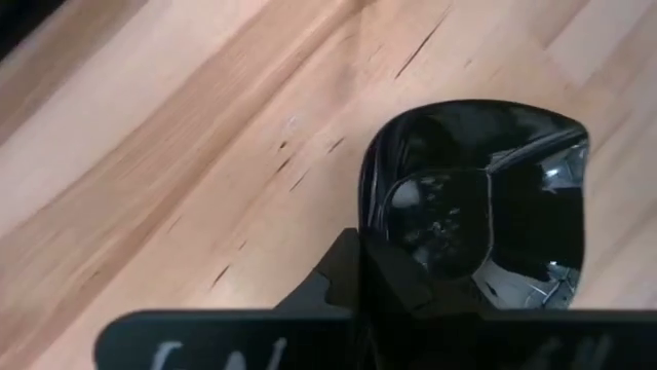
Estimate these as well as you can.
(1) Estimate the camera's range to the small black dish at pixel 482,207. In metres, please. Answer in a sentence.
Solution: From the lens, the small black dish at pixel 482,207 is about 0.122 metres away.
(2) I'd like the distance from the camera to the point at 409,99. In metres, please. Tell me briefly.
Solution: The point at 409,99 sits 0.124 metres from the camera.
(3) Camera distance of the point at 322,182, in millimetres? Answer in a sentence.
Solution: From where the picture was taken, the point at 322,182 is about 120 millimetres away.
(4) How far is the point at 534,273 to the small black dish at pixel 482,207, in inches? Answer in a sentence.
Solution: The vector from the point at 534,273 to the small black dish at pixel 482,207 has a length of 1.4 inches.
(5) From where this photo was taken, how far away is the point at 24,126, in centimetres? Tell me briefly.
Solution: The depth of the point at 24,126 is 10.3 centimetres.
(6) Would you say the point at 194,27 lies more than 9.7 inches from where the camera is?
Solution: Nope
